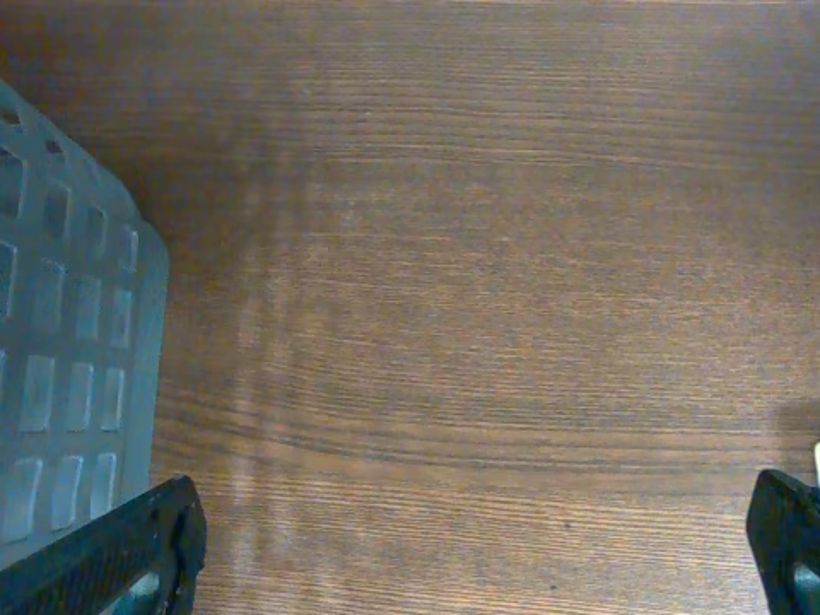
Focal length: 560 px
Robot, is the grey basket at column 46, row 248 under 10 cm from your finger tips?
No
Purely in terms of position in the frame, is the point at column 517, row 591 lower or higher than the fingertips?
Lower
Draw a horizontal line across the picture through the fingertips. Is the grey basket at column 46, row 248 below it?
No
